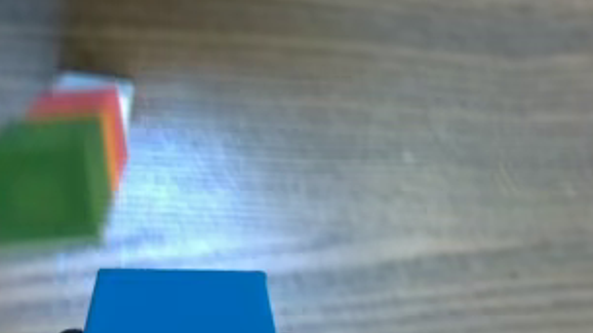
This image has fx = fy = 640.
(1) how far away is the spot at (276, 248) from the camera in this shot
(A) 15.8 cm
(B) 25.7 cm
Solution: B
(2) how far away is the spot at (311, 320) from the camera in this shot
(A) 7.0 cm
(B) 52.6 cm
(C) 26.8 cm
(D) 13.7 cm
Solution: C
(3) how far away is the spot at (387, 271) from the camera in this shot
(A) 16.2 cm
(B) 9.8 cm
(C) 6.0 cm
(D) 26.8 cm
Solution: D
